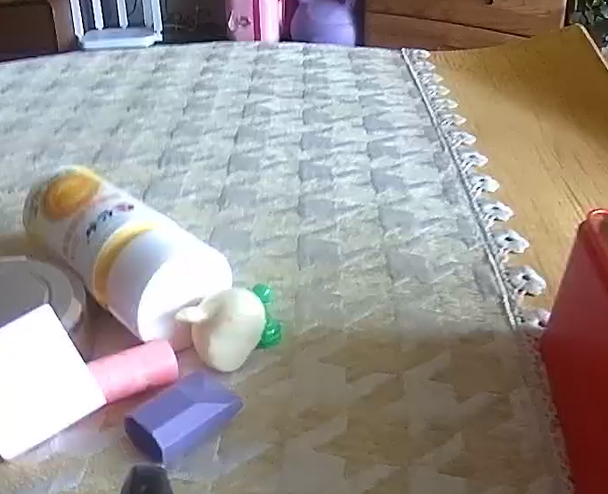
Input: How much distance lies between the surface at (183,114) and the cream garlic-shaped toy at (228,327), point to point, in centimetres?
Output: ~27.6 centimetres
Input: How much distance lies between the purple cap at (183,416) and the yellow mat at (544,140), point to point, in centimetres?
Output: ~38.6 centimetres
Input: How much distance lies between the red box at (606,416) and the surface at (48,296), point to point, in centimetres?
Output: ~20.8 centimetres
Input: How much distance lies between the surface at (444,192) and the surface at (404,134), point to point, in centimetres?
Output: ~8.7 centimetres
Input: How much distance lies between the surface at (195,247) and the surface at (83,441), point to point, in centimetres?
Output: ~8.3 centimetres
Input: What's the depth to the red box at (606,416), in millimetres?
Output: Somewhere near 199 millimetres.
